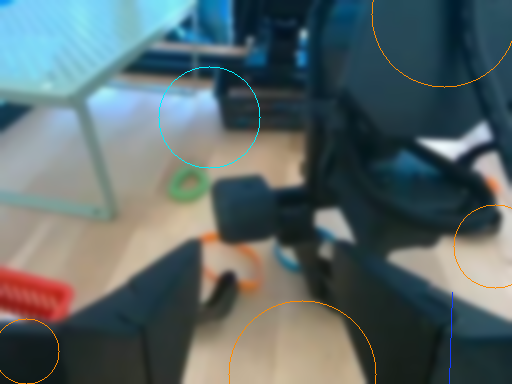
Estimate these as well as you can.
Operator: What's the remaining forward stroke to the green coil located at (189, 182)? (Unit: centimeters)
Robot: 27.1
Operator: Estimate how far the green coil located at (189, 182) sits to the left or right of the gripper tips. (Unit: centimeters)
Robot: 6.2 to the left
